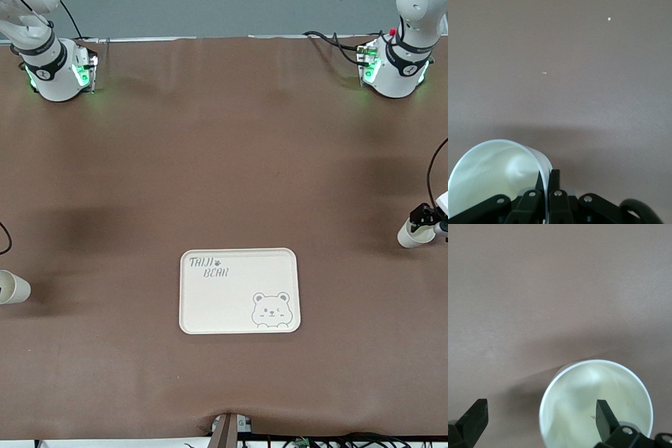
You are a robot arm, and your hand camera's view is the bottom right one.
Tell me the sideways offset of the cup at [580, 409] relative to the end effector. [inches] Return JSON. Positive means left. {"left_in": -1.6}
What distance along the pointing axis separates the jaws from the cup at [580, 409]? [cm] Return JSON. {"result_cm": 3.4}
